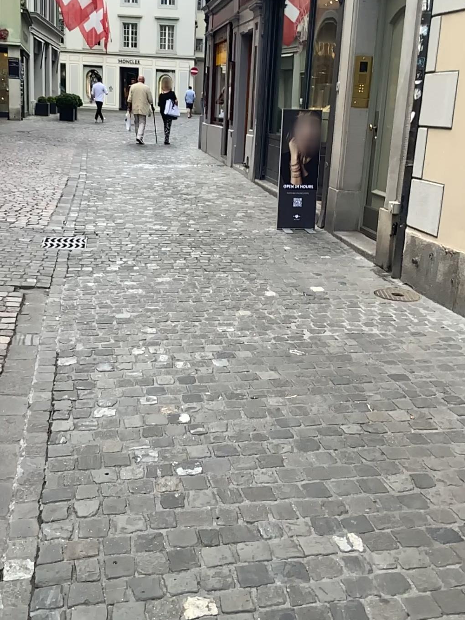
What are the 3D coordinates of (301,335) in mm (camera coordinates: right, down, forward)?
(399, 145, 4229)

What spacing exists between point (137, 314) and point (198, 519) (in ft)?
7.06

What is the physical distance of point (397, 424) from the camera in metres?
3.20

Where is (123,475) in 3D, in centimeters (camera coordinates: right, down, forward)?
(-40, 60, 270)

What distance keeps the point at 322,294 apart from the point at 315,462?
2246mm

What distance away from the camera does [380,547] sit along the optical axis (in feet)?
7.67

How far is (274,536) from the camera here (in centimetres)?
237

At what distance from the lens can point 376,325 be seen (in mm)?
4451

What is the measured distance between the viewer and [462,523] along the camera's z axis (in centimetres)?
248

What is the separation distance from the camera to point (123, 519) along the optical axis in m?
2.42

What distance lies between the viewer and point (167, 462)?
2.82 meters

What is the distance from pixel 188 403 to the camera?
3329mm

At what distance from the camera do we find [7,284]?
16.0 ft

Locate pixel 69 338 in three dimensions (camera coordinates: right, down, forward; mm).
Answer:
(-900, 158, 4017)
